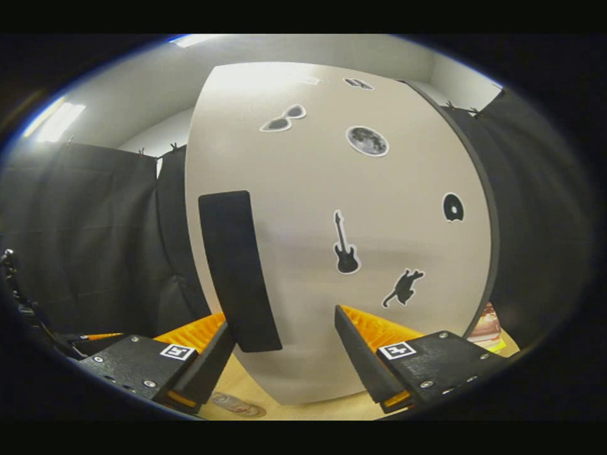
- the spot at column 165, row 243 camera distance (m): 0.427
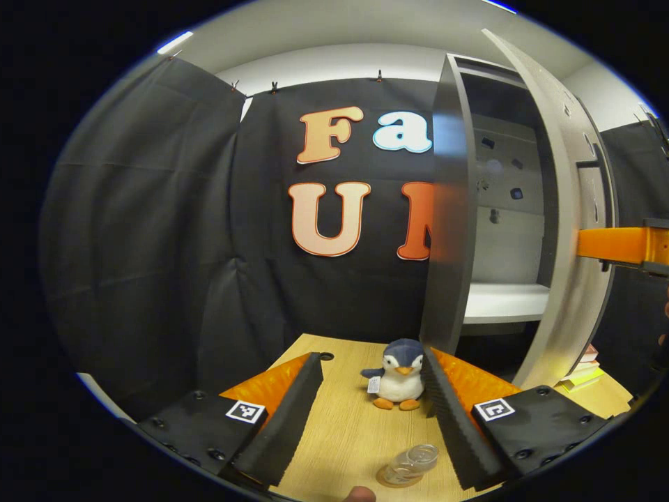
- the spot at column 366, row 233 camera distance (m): 0.806
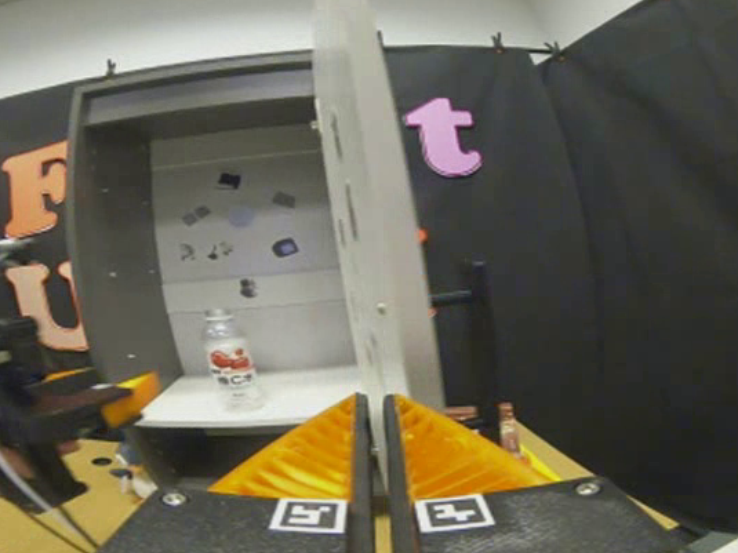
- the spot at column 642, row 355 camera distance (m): 1.053
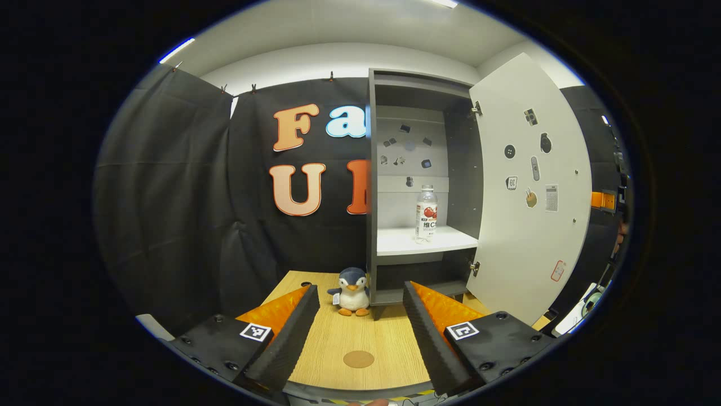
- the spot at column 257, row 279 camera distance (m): 0.891
